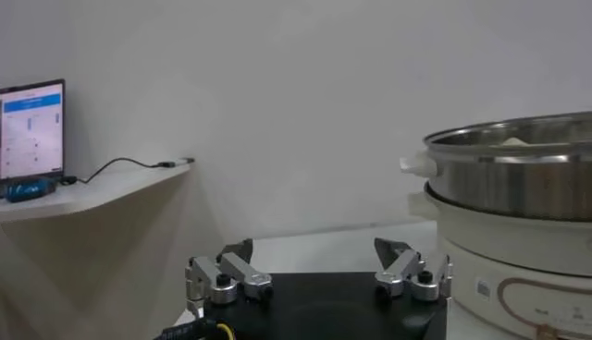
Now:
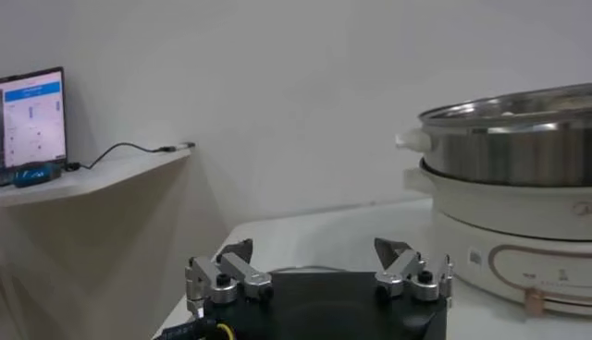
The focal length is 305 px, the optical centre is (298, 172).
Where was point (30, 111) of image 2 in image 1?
[29, 122]
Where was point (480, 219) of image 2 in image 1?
[488, 249]
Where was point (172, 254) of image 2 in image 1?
[167, 271]
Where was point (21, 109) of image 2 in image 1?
[20, 120]
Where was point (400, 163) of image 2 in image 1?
[404, 186]
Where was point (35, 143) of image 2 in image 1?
[32, 155]
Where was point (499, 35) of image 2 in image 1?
[501, 60]
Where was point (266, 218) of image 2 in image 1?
[265, 237]
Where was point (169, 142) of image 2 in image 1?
[169, 157]
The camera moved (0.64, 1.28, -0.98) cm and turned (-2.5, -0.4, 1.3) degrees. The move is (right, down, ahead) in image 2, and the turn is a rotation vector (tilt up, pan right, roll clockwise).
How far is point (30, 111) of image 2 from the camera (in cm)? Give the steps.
In image 1: (29, 122)
Lens distortion: small
Corrected for the turn = (29, 122) rotated by (2.5, 0.4, -1.3) degrees = (30, 115)
Disparity in y = 115 - 111 = 4 px, too small to triangulate
Estimated depth ≈ 74.7 cm
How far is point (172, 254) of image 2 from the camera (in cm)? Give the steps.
In image 1: (167, 271)
Lens distortion: small
Corrected for the turn = (167, 271) rotated by (2.5, 0.4, -1.3) degrees = (173, 259)
Disparity in y = 259 - 254 = 5 px, too small to triangulate
Estimated depth ≈ 84.1 cm
